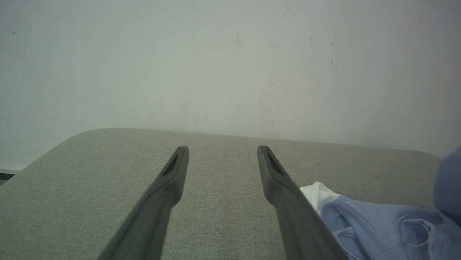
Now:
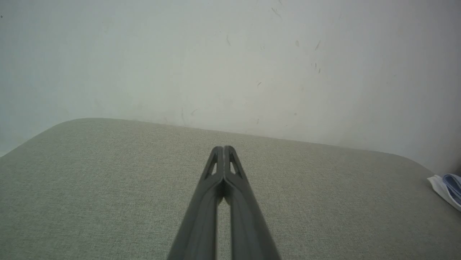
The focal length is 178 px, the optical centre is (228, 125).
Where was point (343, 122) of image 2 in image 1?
[362, 120]
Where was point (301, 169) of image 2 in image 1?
[327, 174]
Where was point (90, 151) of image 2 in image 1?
[106, 164]
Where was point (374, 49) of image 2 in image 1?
[392, 42]
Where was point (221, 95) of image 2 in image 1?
[233, 98]
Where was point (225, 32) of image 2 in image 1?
[235, 34]
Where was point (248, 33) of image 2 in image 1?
[259, 33]
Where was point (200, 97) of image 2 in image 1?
[212, 102]
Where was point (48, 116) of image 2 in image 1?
[61, 128]
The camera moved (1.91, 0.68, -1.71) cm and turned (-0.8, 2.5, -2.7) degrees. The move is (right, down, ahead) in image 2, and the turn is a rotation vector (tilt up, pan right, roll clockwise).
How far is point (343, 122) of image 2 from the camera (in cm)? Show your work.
Same point in image 1: (362, 120)
Lens distortion: small
Corrected for the turn = (362, 120) rotated by (0.8, -2.5, 2.7) degrees = (350, 124)
Parallax in x = 350 - 343 = 7 px, too small to triangulate
Depth by eye: about 64.3 cm
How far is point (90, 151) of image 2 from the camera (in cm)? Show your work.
Same point in image 1: (106, 164)
Lens distortion: small
Corrected for the turn = (106, 164) rotated by (0.8, -2.5, 2.7) degrees = (93, 156)
Parallax in y = 156 - 151 = 5 px, too small to triangulate
Depth by eye: about 32.6 cm
